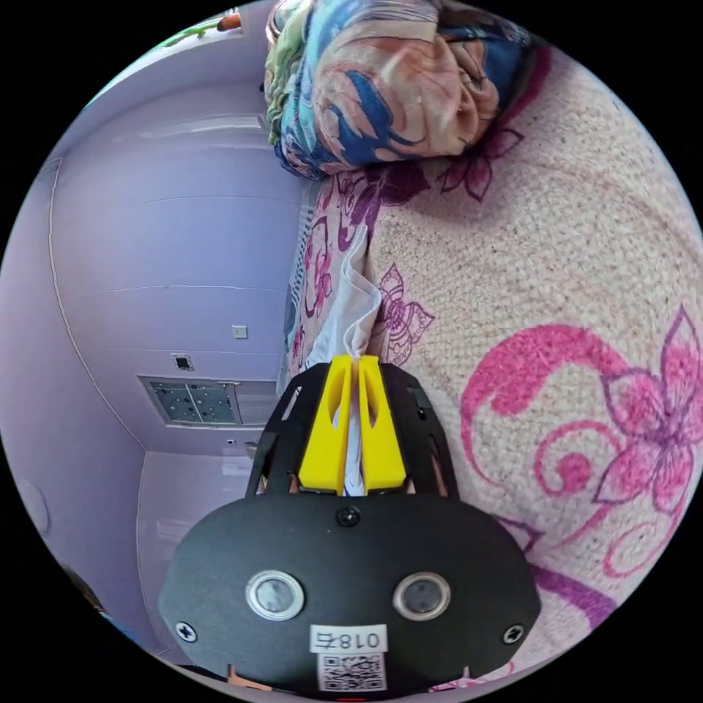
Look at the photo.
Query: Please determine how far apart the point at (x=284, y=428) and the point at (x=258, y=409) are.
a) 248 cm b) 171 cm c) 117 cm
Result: a)
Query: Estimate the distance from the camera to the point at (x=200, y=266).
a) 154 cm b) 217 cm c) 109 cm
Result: c)
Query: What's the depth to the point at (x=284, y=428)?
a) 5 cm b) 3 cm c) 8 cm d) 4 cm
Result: c)
